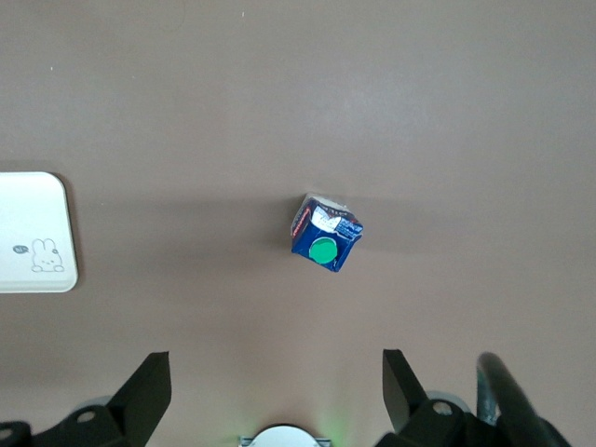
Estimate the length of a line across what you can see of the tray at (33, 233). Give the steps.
Real size ≈ 22.3 cm
Edge pixels: (39, 171), (39, 292)
Apparent size = 292 − 171 = 121 px
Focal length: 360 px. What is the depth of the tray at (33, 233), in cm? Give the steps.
Depth = focal length × real size ÷ apparent size = 360 × 22.3 ÷ 121 = 66.3 cm
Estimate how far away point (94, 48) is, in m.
0.57
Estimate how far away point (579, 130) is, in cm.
57.9
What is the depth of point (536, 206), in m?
0.61
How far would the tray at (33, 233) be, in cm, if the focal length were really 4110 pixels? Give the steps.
Depth = focal length × real size ÷ apparent size = 4110 × 22.3 ÷ 121 = 757.5 cm
